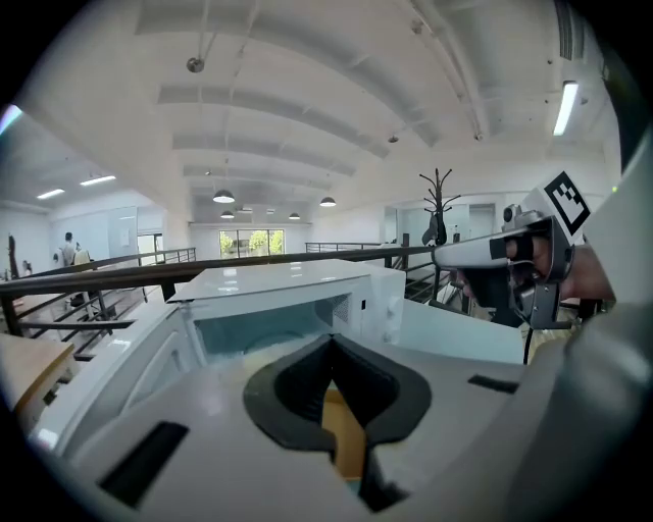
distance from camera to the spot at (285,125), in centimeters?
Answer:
Looks like 276 centimeters.
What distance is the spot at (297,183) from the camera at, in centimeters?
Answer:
Depth: 510 centimeters.
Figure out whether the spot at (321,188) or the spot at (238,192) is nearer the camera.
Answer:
The spot at (238,192), it seems.
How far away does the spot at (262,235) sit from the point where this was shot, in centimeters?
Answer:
Close to 553 centimeters.
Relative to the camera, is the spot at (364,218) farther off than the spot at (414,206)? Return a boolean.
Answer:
true
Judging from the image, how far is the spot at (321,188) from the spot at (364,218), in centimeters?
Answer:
It's about 209 centimeters.
